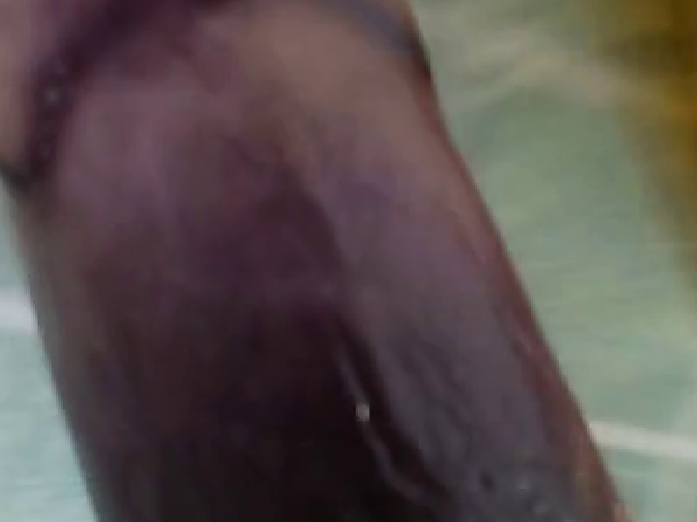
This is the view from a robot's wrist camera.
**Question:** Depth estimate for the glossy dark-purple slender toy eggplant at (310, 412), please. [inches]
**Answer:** Maybe 3.8 in.

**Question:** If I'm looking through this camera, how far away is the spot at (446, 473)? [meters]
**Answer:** About 0.097 m from the camera.

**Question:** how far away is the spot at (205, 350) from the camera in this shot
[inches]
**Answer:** It's 3.8 in away.

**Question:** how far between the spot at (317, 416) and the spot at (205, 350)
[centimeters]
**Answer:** It comes to 0.8 cm.

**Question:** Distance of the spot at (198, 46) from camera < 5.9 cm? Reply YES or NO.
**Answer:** NO.

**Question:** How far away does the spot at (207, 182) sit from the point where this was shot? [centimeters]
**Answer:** Maybe 9.7 cm.

